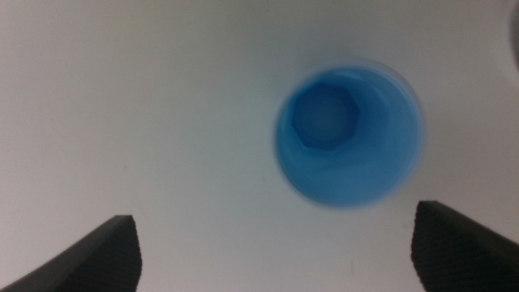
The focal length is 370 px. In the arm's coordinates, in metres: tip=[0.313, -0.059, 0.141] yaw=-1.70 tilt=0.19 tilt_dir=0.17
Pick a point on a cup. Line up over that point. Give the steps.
Cup: pixel (350, 135)
Spot straight below the gripper: (278, 151)
Offset right in the picture ≈ 0.048 m
Offset up in the picture ≈ 0.009 m
Picture right, in the arm's axes = (cos(yaw), sin(yaw)) = (cos(-1.70), sin(-1.70)) = (-0.129, -0.992)
Picture up, in the arm's axes = (-sin(yaw), cos(yaw)) = (0.992, -0.129)
Move = offset right * picture right + offset up * picture up = 0.048 * (-0.129, -0.992) + 0.009 * (0.992, -0.129) = (0.003, -0.049) m
New position = tip + move = (0.313, -0.059) + (0.003, -0.049) = (0.316, -0.108) m
Length of the move = sqrt(0.003^2 + (-0.049)^2) = 0.049 m
Lined up before the move (within 0.02 m)? 0.049 >= 0.02, so no
